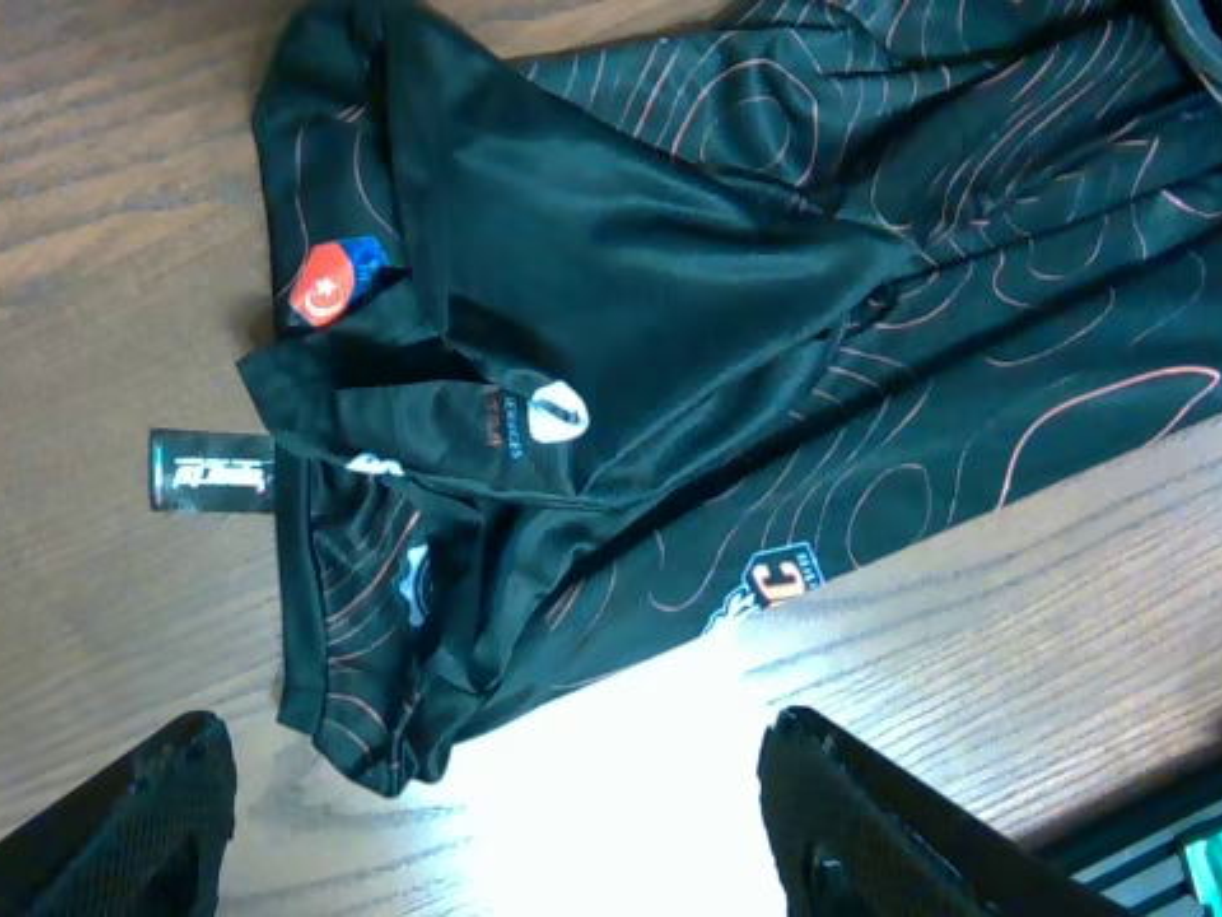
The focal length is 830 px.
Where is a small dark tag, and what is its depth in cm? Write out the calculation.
Location: (207, 467)
Opposite edges: (151, 471), (271, 471)
Apparent size = 271 - 151 = 120 px
Actual size: about 4.5 cm
Depth = focal length * actual size / apparent size = 830 * 4.5 / 120 = 31.1 cm
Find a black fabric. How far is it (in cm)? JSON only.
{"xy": [882, 240], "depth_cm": 29.7}
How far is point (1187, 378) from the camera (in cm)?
33.7
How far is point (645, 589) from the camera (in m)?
0.318
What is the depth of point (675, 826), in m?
0.347
